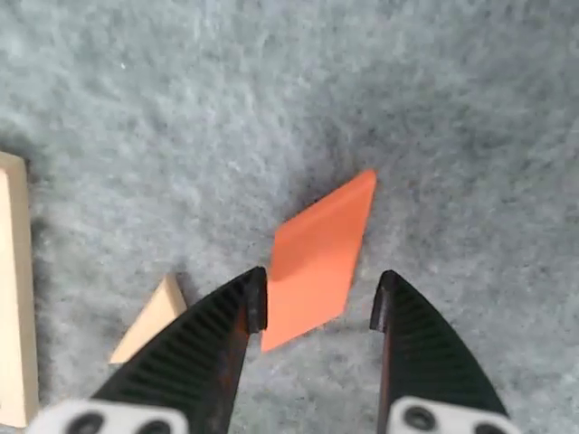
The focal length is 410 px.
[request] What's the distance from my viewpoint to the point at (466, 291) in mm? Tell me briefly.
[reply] 139 millimeters or so.
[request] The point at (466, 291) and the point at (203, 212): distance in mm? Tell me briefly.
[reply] The distance is about 91 millimeters.
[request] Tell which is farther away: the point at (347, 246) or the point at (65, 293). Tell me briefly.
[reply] The point at (65, 293), by depth.
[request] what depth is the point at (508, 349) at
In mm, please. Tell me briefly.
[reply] 150 millimeters from the camera.
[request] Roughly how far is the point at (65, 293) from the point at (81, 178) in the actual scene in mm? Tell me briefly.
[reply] roughly 50 millimeters
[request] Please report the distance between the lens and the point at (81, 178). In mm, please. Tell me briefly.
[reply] 129 millimeters, roughly.
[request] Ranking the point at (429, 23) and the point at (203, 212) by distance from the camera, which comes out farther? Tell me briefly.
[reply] The point at (203, 212), I'd say.
